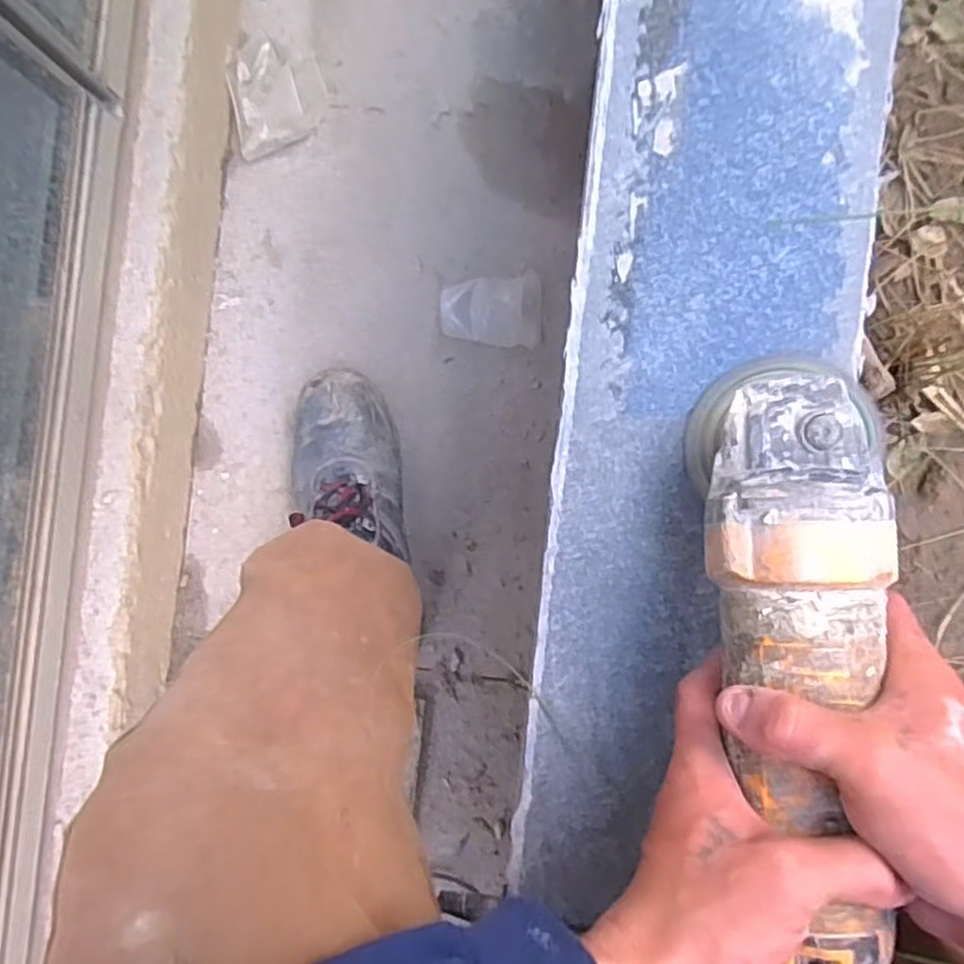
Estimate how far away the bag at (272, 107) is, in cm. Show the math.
Opposite edges: (260, 36), (260, 160)
True size ≈ 13.5 cm
Apparent size = 160 - 36 = 124 px
Focal length ≈ 720 px
Depth = focal length * true size / apparent size = 720 * 13.5 / 124 = 78.4 cm
